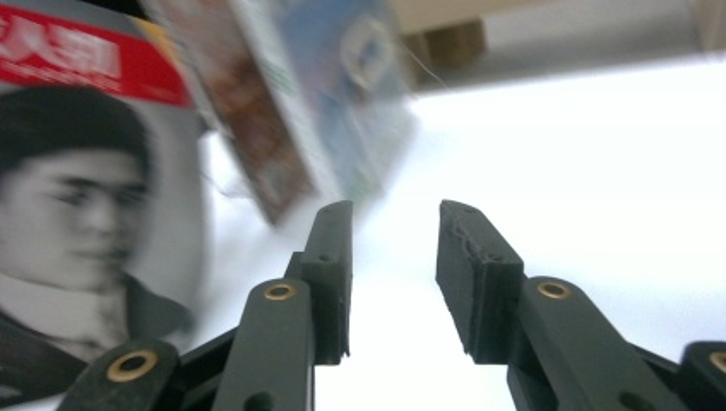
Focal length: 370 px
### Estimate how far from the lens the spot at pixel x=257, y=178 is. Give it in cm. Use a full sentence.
The camera sees the spot at pixel x=257, y=178 at a depth of 35.0cm.

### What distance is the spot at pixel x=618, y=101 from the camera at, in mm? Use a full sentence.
The camera is separated from the spot at pixel x=618, y=101 by 334mm.

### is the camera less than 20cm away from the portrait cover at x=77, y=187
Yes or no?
no

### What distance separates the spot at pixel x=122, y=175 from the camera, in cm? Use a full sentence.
The depth of the spot at pixel x=122, y=175 is 26.5cm.

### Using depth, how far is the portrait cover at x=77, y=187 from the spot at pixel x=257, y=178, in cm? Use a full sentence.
From the portrait cover at x=77, y=187 to the spot at pixel x=257, y=178 it is 13.8cm.

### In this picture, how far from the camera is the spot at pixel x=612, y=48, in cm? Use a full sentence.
The estimated depth of the spot at pixel x=612, y=48 from the camera is 156.6cm.

